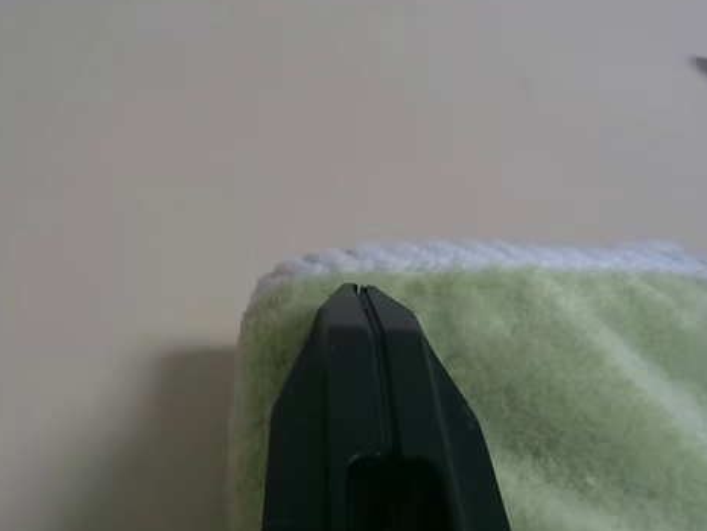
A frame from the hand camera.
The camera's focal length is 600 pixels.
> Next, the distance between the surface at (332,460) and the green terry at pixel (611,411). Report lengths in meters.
0.077 meters.
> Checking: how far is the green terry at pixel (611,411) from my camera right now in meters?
0.128 meters.
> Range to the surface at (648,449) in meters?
0.125 meters.
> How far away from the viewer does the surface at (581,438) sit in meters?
0.124 meters.
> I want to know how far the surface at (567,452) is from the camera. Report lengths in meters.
0.123 meters.
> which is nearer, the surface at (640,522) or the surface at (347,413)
The surface at (347,413).
